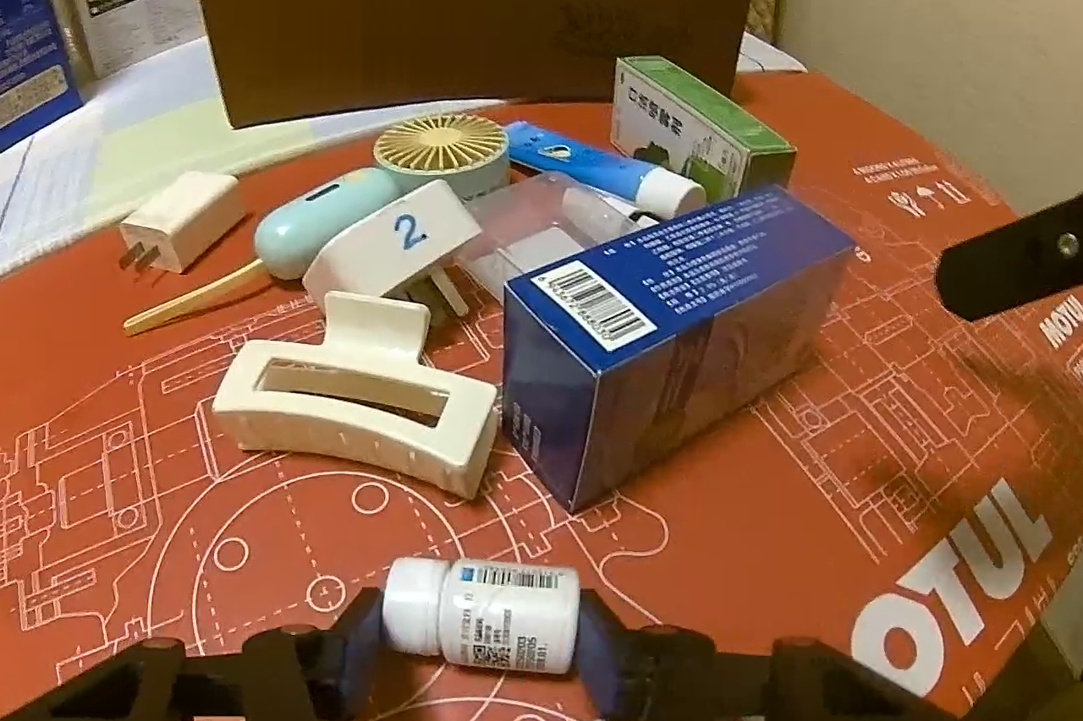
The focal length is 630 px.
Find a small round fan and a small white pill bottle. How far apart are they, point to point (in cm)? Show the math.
Small round fan: pixel (462, 150), depth ~ 26.1 cm
Small white pill bottle: pixel (466, 612), depth ~ 14.0 cm
Offset across the image ~ 17.1 cm
Depth offset = 26.1 - 14.0 = 12.1 cm
Straight-line distance = sqrt(offset across the image**2 + depth offset**2) = sqrt(17.1**2 + 12.1**2) = 20.9 cm
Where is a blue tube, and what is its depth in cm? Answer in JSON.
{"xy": [655, 188], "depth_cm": 25.7}
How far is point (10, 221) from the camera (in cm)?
30.8
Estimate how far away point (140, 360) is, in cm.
23.4
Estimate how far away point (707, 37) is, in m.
0.325
